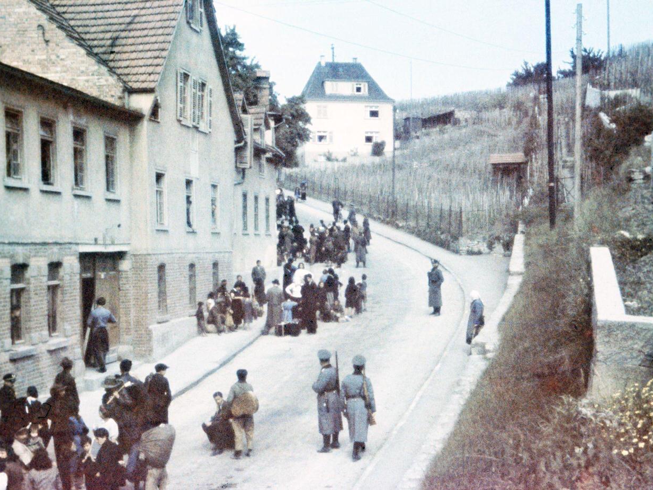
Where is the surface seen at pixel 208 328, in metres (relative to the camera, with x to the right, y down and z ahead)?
(-3.59, 2.56, 24.56)

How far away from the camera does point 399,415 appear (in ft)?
52.0

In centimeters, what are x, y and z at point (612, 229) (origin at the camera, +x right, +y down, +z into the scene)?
(569, -31, 1584)

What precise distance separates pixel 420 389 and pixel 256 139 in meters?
20.2

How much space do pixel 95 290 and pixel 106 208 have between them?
2038 millimetres

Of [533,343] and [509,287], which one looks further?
[509,287]

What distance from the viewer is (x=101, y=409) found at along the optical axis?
11982mm

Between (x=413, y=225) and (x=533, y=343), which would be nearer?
(x=533, y=343)

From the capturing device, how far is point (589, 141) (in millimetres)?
29860

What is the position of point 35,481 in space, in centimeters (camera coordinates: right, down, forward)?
(-346, 282, 961)

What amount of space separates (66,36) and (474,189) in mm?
29581

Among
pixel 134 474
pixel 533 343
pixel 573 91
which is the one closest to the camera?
pixel 134 474

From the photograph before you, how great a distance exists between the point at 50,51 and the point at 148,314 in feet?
23.6

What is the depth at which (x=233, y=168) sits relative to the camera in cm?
2965

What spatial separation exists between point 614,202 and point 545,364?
8805 millimetres

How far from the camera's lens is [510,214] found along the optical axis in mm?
41197

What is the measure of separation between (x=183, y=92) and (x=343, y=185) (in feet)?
128

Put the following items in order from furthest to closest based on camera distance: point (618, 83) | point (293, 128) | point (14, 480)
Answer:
point (293, 128)
point (618, 83)
point (14, 480)

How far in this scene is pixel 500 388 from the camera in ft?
40.3

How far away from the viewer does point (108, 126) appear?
20.0 meters

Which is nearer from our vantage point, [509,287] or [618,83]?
[509,287]

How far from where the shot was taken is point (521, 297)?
20.0 meters

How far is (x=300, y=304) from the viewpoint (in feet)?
81.4
